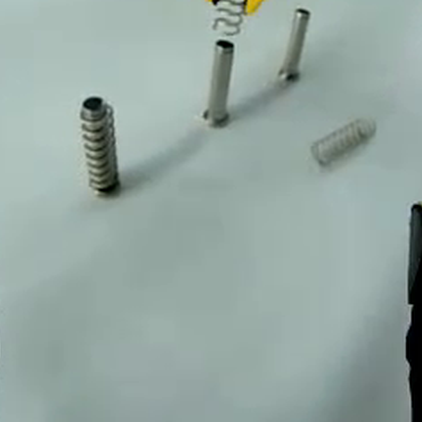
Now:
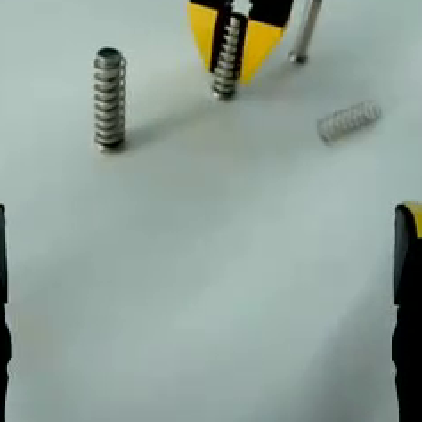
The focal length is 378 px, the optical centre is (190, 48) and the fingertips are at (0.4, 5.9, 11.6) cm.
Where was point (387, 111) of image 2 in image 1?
[382, 122]
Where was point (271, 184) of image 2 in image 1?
[268, 213]
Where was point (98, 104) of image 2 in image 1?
[89, 153]
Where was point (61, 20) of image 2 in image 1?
[48, 53]
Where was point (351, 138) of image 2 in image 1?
[347, 157]
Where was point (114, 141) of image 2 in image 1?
[108, 185]
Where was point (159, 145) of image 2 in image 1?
[153, 185]
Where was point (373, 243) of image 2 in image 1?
[374, 260]
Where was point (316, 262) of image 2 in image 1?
[316, 288]
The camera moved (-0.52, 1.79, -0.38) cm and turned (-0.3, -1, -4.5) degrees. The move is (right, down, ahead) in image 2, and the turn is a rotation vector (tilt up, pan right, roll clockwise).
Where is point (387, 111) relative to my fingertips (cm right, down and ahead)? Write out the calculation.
In image 1: (382, 122)
Lens distortion: too large to triangulate
Depth by eye ≈ 25.7 cm
Right of the camera ≈ 15.0 cm
Down from the camera ≈ 4.8 cm
From the fingertips = (right, down, depth) − fingertips = (15.0, 4.8, 25.7) − (0.4, 5.9, 11.6) = (14.6, -1.1, 14.1) cm
If I closed now, would that point be between the fingertips? no
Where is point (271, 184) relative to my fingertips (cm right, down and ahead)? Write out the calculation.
In image 1: (268, 213)
Lens distortion: too large to triangulate
Depth by eye ≈ 18.8 cm
Right of the camera ≈ 4.3 cm
Down from the camera ≈ 7.2 cm
From the fingertips = (right, down, depth) − fingertips = (4.3, 7.2, 18.8) − (0.4, 5.9, 11.6) = (3.9, 1.3, 7.2) cm
If I closed now, would that point be between the fingertips? no
